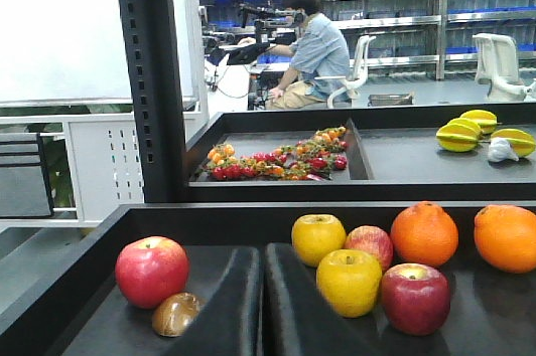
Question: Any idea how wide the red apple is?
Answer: Best guess: 3.0 inches.

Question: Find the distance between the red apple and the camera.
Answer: Estimated at 22.2 inches.

